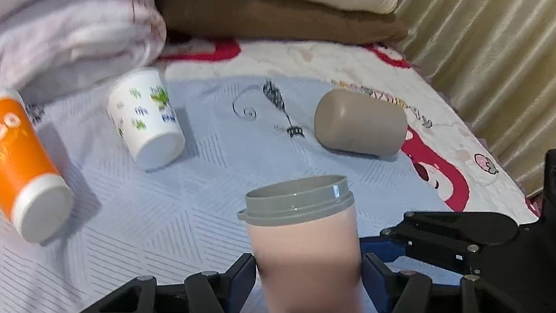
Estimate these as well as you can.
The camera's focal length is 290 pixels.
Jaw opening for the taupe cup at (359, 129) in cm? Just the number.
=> 7.5
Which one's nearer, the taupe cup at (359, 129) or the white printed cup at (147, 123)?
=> white printed cup
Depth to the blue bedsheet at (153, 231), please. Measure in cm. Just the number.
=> 22.1
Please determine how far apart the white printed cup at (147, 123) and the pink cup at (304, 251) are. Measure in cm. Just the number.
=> 18.3
